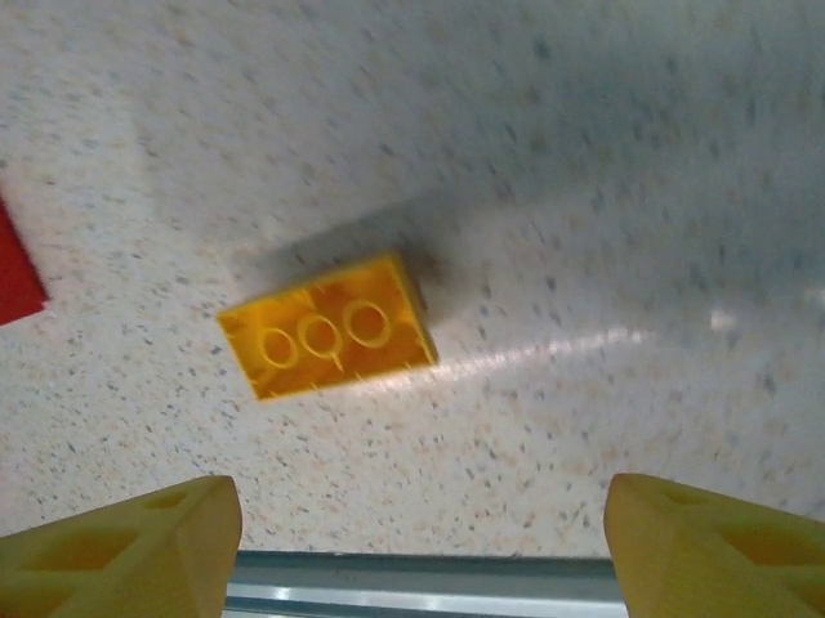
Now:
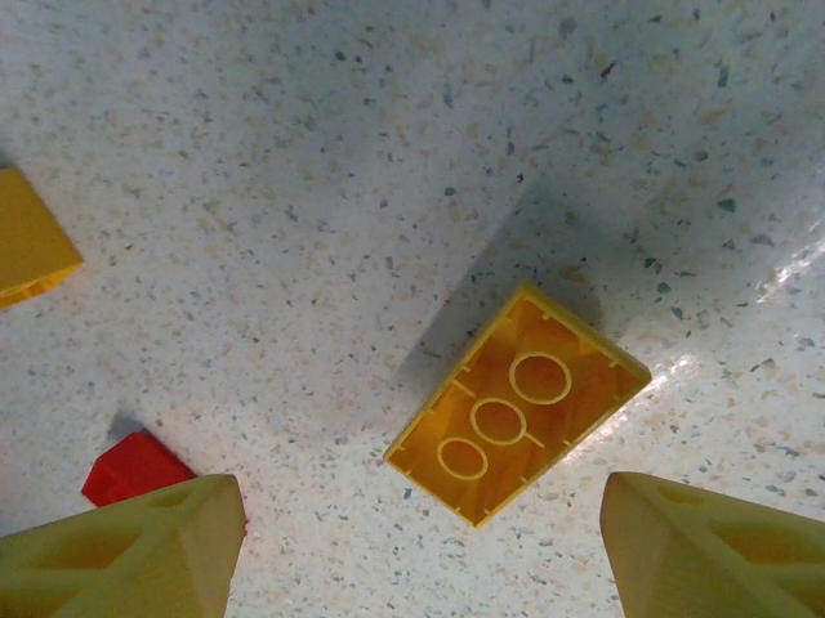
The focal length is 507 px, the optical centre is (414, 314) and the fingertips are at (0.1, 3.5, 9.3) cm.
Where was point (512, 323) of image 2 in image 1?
[369, 275]
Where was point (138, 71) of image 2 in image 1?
out of view
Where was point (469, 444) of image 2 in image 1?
[289, 341]
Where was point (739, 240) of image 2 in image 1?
[544, 309]
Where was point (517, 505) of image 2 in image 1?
[297, 401]
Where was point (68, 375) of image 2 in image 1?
out of view
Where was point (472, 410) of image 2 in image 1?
[306, 317]
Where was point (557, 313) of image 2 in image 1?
[403, 287]
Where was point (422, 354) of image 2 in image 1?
[291, 254]
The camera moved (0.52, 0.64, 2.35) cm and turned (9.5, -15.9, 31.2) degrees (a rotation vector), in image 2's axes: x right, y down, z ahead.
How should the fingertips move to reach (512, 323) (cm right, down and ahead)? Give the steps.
Same point in image 1: (369, 275)
Lens distortion: small
Corrected for the turn = (369, 275) rotated by (-9.5, 15.9, -31.2) degrees = (513, 347)
Parallax in y = 347 - 323 = 24 px
Pixels from centre = 347 - 314 = 33 px
Depth = (focal length × move down - pixels from centre × move ahead) / parallax = (507 × 0.64 - 33 × 2.35) / 24 = (324.48 - 77.55) / 24 = 246.93 / 24 = 10.3 cm
Right of the camera = (x - centre x) × depth / focal length = (512 - 414) × 10.3 / 507 = 2.0 cm
Down from the camera = (y - centre y) × depth / focal length = (323 - 314) × 10.3 / 507 = 0.2 cm
From the fingertips = (right, down, depth) - fingertips = (2.0, 0.2, 10.3) - (0.1, 3.5, 9.3) = (1.9, -3.3, 1.0) cm
Between the fingers? no
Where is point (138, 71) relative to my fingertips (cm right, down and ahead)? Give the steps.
Same point in image 1: out of view, so can't triangulate
Estimated depth ≈ 13.8 cm
Right of the camera = (x - centre x) × depth / focal length = (138 - 414) × 13.8 / 507 = -7.5 cm
Down from the camera = (y - centre y) × depth / focal length = (71 - 314) × 13.8 / 507 = -6.6 cm
From the fingertips = (right, down, depth) - fingertips = (-7.5, -6.6, 13.8) - (0.1, 3.5, 9.3) = (-7.6, -10.1, 4.5) cm
Between the fingers? no
